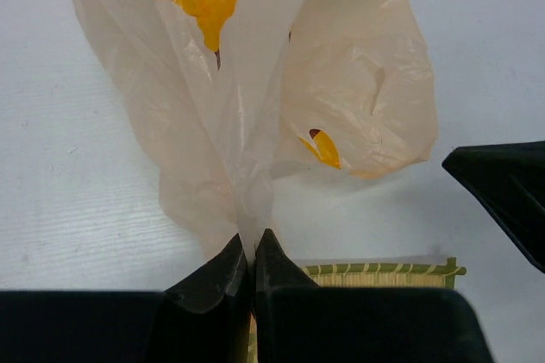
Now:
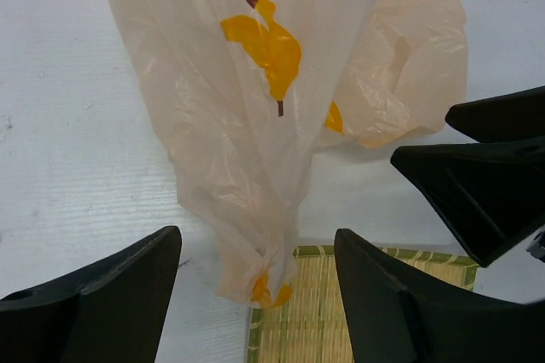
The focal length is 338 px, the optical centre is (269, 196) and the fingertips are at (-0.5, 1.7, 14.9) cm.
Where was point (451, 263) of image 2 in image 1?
[430, 273]
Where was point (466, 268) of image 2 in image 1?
[445, 276]
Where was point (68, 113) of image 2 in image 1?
[52, 158]
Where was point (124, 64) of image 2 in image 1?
[105, 107]
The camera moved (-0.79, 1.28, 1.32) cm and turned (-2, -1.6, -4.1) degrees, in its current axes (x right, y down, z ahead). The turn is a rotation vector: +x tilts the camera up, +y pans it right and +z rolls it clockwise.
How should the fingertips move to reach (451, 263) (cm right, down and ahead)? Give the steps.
In image 1: (430, 273)
Lens distortion: small
Corrected for the turn = (430, 273) rotated by (2, 1.6, 4.1) degrees = (435, 273)
Disparity in x = 435 - 451 = -16 px
Pixels from centre = 435 - 269 = 166 px
Depth = (focal length · move right - pixels from centre · move ahead) / disparity = (338 · (-0.79) - 166 · 1.32) / (-16) = (-267.02 - 219.12) / (-16) = -486.14 / (-16) = 30.4 cm
Right of the camera ≈ 16.5 cm
Down from the camera ≈ 6.1 cm
From the fingertips = (right, down, depth) - fingertips = (16.5, 6.1, 30.4) - (-0.5, 1.7, 14.9) = (17.0, 4.4, 15.5) cm
Between the fingers? no
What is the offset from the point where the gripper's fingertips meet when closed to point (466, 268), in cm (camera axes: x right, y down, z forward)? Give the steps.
In image 1: (445, 276)
Lens distortion: small, but the parallax is too slight for a reliable depth
Depth ≈ 30.9 cm
Right of the camera ≈ 18.3 cm
Down from the camera ≈ 6.7 cm
From the fingertips = (right, down, depth) - fingertips = (18.3, 6.7, 30.9) - (-0.5, 1.7, 14.9) = (18.8, 5.0, 16.0) cm
Between the fingers? no
